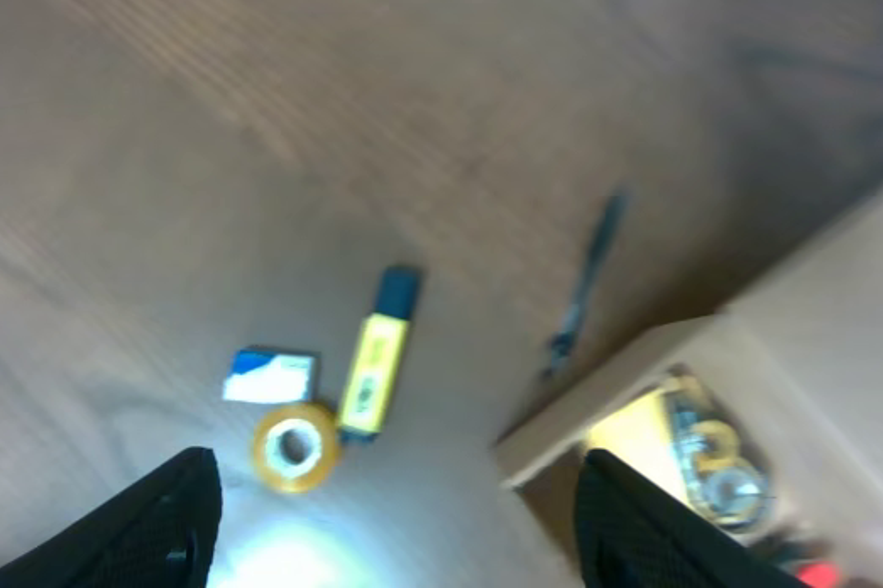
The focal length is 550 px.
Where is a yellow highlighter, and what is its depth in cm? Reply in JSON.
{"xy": [383, 333], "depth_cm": 36.0}
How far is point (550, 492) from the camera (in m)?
0.35
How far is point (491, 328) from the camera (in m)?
0.37
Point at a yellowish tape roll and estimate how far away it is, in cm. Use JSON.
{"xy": [296, 445], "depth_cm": 35.9}
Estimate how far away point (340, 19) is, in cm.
41.4
